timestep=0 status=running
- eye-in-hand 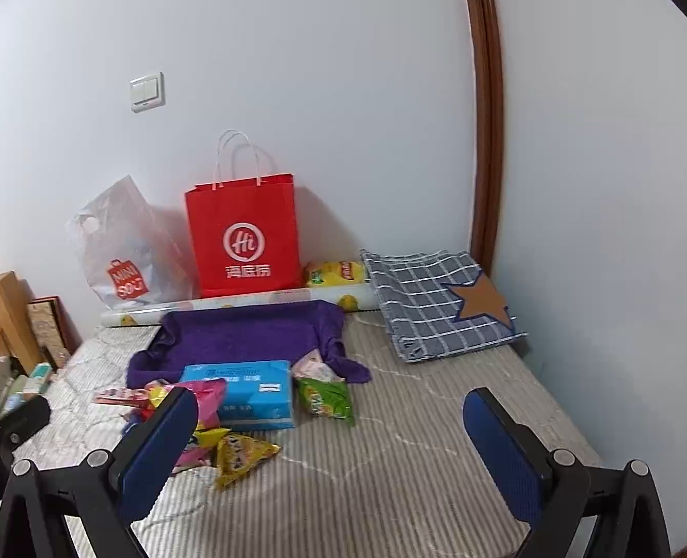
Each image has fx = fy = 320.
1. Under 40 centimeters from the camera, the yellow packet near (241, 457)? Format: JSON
{"value": true}
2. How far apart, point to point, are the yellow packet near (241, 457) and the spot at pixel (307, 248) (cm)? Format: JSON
{"value_cm": 55.2}
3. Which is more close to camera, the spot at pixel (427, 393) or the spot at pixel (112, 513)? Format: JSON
{"value": "spot at pixel (112, 513)"}
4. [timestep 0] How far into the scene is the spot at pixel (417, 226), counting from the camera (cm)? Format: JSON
{"value_cm": 79.2}
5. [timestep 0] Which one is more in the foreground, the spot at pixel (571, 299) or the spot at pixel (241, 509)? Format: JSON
{"value": "spot at pixel (241, 509)"}
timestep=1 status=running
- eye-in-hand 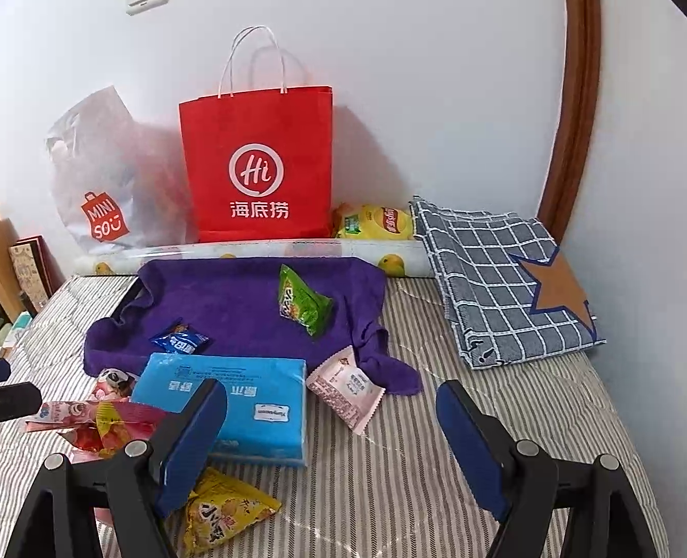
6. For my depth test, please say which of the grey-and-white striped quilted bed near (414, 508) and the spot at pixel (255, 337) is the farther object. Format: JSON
{"value": "spot at pixel (255, 337)"}
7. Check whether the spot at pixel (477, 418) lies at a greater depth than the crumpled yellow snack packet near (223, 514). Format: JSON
{"value": false}
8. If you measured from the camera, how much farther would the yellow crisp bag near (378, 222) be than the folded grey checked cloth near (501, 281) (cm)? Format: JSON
{"value_cm": 12.1}
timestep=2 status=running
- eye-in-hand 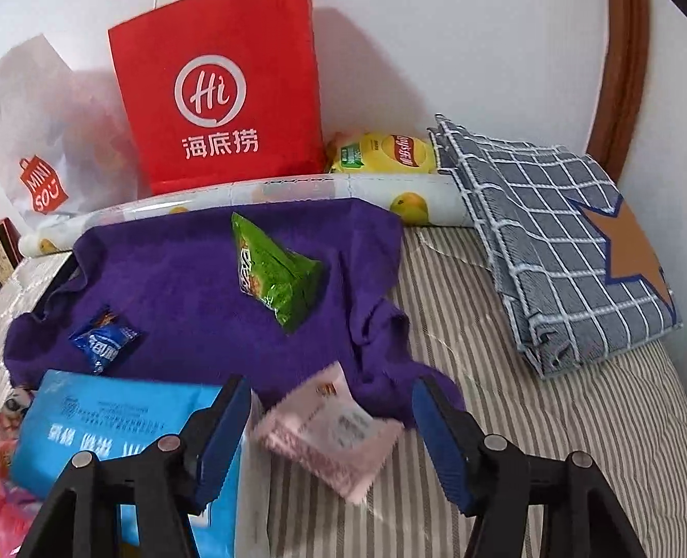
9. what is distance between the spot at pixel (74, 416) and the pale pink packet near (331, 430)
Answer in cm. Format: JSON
{"value_cm": 14.0}
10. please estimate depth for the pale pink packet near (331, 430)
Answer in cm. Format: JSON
{"value_cm": 13.8}
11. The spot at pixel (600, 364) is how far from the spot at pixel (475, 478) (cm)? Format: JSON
{"value_cm": 24.3}
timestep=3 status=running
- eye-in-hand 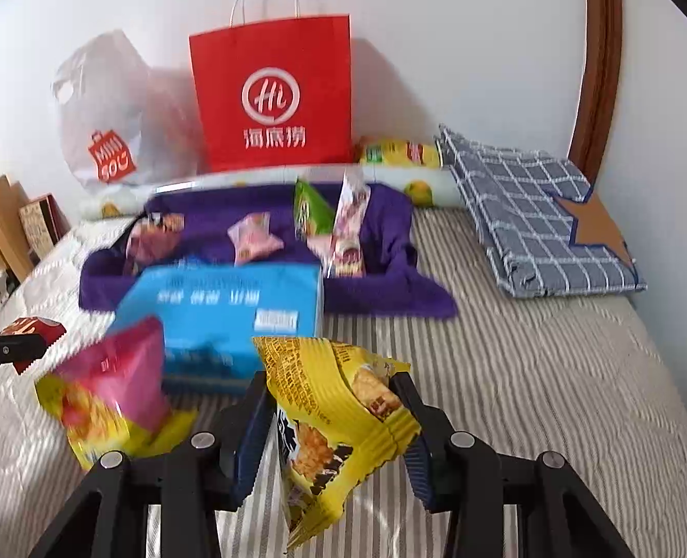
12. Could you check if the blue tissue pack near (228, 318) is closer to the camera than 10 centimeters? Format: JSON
{"value": false}
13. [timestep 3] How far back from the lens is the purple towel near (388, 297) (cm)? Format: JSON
{"value_cm": 26.5}
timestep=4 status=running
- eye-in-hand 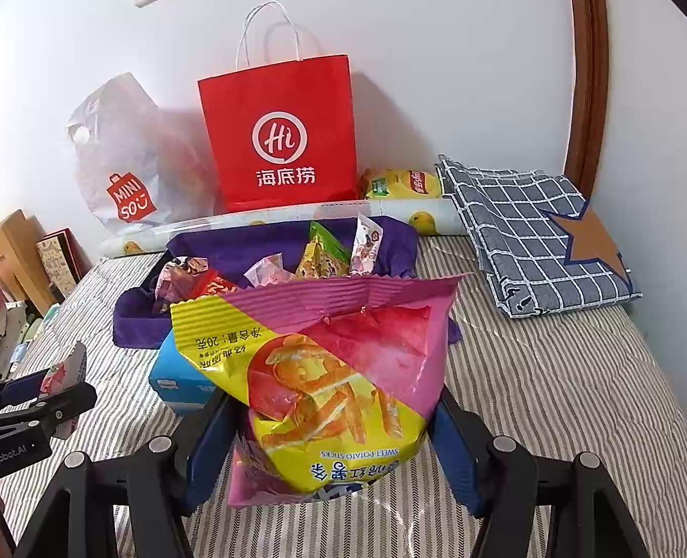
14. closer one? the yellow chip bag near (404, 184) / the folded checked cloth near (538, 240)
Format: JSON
{"value": "folded checked cloth"}
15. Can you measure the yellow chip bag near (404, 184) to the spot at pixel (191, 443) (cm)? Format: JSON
{"value_cm": 53.5}
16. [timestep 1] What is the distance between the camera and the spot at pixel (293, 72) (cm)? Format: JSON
{"value_cm": 45.0}
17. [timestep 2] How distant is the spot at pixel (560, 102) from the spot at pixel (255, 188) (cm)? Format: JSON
{"value_cm": 48.2}
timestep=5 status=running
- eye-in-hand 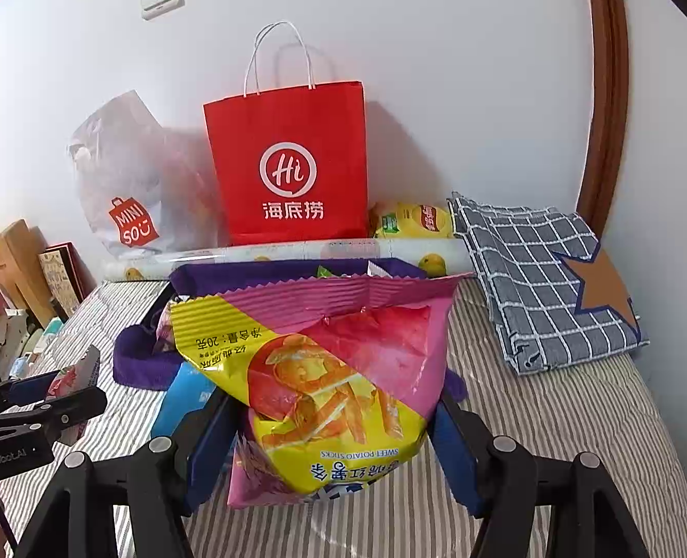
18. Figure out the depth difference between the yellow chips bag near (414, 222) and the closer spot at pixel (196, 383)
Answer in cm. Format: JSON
{"value_cm": 28.3}
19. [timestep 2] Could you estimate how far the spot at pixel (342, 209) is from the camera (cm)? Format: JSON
{"value_cm": 30.8}
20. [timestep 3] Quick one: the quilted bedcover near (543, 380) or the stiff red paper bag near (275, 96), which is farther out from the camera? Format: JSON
{"value": "stiff red paper bag"}
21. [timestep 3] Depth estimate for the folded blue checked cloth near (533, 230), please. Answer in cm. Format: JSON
{"value_cm": 34.0}
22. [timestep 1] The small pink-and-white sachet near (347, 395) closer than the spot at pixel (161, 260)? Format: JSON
{"value": true}
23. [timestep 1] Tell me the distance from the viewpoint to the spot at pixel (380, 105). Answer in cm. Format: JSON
{"value_cm": 49.3}
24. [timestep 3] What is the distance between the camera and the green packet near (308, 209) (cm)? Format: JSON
{"value_cm": 32.8}
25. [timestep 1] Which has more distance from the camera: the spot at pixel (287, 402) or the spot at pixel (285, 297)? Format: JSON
{"value": "spot at pixel (285, 297)"}
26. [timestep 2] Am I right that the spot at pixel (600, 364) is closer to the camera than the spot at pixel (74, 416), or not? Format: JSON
{"value": false}
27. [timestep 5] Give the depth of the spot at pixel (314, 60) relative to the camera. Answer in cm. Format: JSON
{"value_cm": 42.9}
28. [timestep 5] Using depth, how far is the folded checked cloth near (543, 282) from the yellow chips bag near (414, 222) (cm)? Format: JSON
{"value_cm": 23.4}
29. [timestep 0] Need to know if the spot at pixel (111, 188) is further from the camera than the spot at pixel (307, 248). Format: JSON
{"value": false}
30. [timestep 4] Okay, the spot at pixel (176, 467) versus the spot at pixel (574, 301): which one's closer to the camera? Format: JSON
{"value": "spot at pixel (176, 467)"}
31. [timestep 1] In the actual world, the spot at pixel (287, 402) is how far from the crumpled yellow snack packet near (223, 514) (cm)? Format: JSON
{"value_cm": 10.3}
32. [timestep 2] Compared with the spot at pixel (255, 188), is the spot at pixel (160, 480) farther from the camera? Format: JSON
{"value": false}
